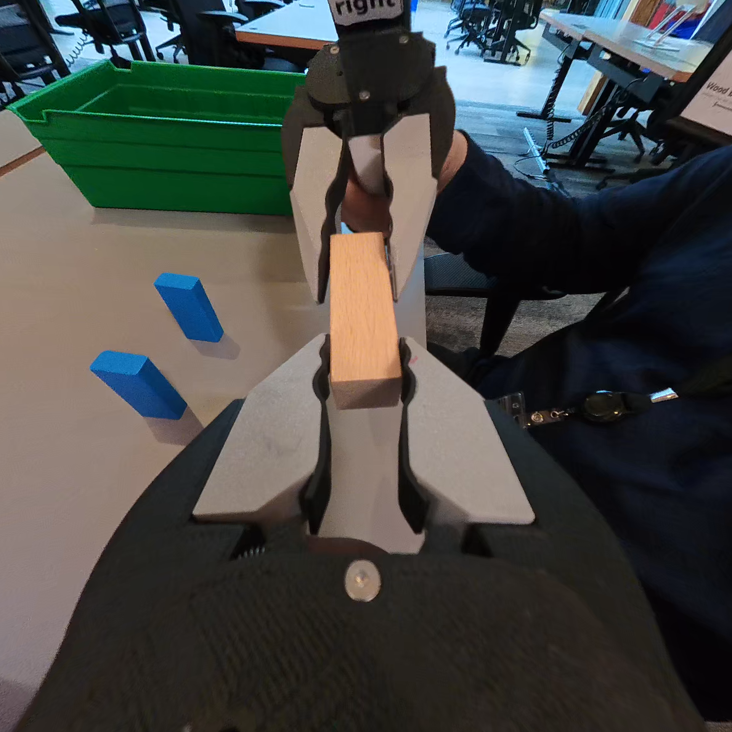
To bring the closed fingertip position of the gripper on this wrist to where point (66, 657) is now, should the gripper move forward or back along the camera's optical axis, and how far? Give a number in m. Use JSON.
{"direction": "back", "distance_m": 0.108}

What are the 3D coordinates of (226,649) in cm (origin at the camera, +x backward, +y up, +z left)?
(-4.3, -3.9, 1.9)

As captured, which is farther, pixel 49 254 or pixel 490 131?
pixel 490 131

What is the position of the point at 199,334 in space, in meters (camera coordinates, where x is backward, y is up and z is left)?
(-0.269, 0.028, 0.146)

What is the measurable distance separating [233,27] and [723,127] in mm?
2074

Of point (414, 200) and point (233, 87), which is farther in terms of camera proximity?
point (233, 87)

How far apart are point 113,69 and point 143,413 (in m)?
0.525

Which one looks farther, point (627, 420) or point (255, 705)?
point (627, 420)

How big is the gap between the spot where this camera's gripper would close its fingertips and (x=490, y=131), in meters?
3.679

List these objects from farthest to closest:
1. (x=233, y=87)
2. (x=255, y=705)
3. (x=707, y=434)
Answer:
(x=233, y=87)
(x=707, y=434)
(x=255, y=705)

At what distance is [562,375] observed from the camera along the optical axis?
0.305 meters

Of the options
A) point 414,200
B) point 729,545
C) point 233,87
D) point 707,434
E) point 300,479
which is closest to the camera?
point 300,479

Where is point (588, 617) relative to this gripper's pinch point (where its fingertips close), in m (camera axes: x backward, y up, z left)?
(0.105, -0.054, -0.035)

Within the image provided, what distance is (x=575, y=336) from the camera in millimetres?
329

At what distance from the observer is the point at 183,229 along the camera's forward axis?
374mm

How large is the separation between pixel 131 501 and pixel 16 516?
0.064 meters

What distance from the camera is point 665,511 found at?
0.712 feet

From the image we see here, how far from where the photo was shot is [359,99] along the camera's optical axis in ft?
0.556

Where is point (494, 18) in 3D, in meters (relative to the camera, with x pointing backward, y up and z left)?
(-4.744, 5.368, -1.988)

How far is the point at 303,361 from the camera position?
0.111 meters

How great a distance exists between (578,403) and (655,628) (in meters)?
0.273

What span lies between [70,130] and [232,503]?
0.458 meters

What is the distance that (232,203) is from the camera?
0.388m

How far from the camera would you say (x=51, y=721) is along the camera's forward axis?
0.130ft

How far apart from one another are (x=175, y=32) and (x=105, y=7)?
158.1cm

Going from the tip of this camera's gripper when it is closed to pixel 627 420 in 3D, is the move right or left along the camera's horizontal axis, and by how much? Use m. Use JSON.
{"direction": "right", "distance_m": 0.212}

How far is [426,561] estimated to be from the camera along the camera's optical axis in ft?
0.171
